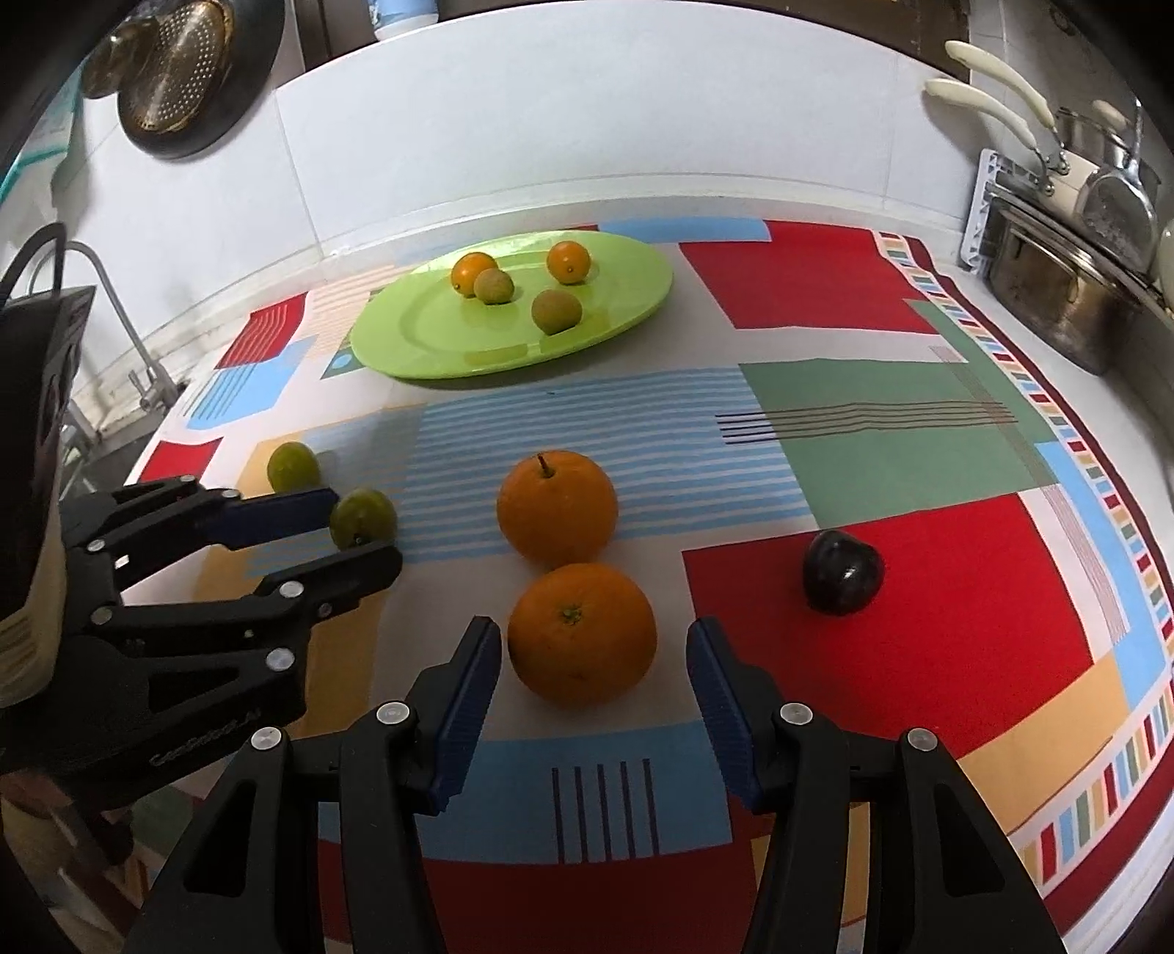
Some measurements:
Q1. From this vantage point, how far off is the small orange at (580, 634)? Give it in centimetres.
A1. Around 10.8 cm.

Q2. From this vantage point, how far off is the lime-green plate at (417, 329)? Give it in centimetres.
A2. Around 27.3 cm.

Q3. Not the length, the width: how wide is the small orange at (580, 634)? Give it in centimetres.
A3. Best guess: 4.0 cm.

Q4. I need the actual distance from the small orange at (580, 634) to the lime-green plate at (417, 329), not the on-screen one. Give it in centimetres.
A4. The distance is about 25.1 cm.

